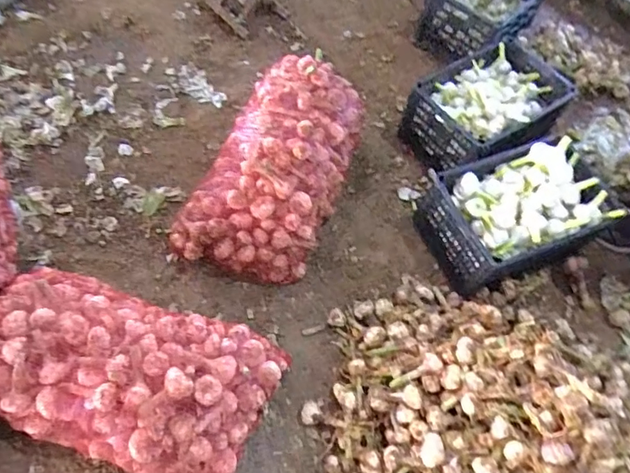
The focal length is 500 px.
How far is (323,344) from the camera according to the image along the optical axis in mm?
1372

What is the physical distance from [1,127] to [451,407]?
1655mm

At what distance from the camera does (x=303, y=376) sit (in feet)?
4.44

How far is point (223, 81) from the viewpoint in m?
1.82

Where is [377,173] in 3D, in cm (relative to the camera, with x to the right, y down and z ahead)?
(20.6, -20.9, 167.9)

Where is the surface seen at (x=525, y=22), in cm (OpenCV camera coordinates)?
(84.7, -86.2, 205.8)

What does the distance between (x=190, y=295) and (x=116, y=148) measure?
1.994ft

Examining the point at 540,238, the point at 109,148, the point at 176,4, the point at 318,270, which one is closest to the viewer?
the point at 540,238

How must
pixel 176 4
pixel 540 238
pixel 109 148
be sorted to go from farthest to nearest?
pixel 176 4, pixel 109 148, pixel 540 238

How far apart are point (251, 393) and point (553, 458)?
665 millimetres

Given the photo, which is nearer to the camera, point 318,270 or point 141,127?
point 318,270

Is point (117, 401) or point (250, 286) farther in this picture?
point (250, 286)

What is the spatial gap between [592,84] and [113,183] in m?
1.79

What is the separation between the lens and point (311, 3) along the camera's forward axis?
196.1 cm

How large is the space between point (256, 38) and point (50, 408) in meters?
1.42

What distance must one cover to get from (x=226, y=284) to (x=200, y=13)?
1.13 m

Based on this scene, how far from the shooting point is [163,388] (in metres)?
1.06

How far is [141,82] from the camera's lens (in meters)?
1.78

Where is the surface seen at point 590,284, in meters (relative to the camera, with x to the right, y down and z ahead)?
(0.803, 0.139, 1.502)

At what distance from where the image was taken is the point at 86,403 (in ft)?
3.48

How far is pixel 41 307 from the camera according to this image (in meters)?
1.12

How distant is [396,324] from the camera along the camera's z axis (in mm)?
1338

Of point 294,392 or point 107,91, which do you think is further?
point 107,91
